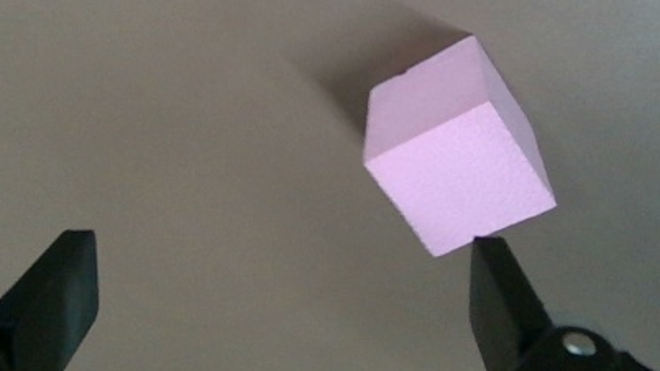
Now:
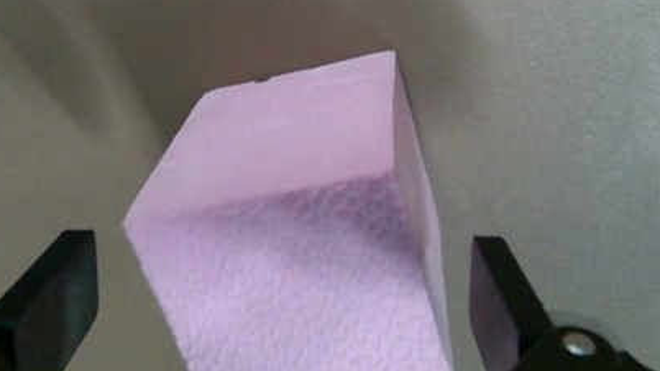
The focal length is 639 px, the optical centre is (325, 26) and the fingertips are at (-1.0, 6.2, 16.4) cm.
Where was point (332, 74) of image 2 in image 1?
[442, 59]
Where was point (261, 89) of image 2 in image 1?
[404, 78]
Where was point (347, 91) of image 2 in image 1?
[453, 66]
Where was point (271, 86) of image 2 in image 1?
[410, 75]
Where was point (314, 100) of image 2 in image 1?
[437, 77]
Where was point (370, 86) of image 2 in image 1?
[465, 60]
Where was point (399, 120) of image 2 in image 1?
[488, 76]
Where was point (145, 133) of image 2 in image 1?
[345, 123]
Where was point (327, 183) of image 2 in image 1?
[460, 117]
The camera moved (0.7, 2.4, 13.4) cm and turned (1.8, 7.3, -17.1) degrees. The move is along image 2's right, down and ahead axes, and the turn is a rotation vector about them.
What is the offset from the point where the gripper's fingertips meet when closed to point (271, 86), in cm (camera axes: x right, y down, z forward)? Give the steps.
Match in image 1: (410, 75)
Lens distortion: small
Corrected for the turn = (410, 75) rotated by (-1.8, -7.3, 17.1) degrees = (308, 105)
Parallax in x = 308 - 271 = 37 px
Pixels from centre = 308 - 325 = -17 px
Depth = (focal length * move right - pixels from centre * move ahead) / parallax = (639 * 0.7 - (-17) * 13.4) / 37 = (447.3 - (-227.8)) / 37 = 675.1 / 37 = 18.2 cm
Right of the camera = (x - centre x) * depth / focal length = (271 - 325) * 18.2 / 639 = -1.5 cm
Down from the camera = (y - centre y) * depth / focal length = (86 - 26) * 18.2 / 639 = 1.7 cm
From the fingertips = (right, down, depth) - fingertips = (-1.5, 1.7, 18.2) - (-1.0, 6.2, 16.4) = (-0.5, -4.5, 1.8) cm
Between the fingers? no
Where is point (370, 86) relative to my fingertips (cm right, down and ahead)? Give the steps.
Match in image 1: (465, 60)
Lens distortion: small, but the parallax is too slight for a reliable depth
Estimated depth ≈ 15.4 cm
Right of the camera = (x - centre x) * depth / focal length = (370 - 325) * 15.4 / 639 = 1.1 cm
Down from the camera = (y - centre y) * depth / focal length = (86 - 26) * 15.4 / 639 = 1.4 cm
From the fingertips = (right, down, depth) - fingertips = (1.1, 1.4, 15.4) - (-1.0, 6.2, 16.4) = (2.1, -4.8, -1.0) cm
Between the fingers? no
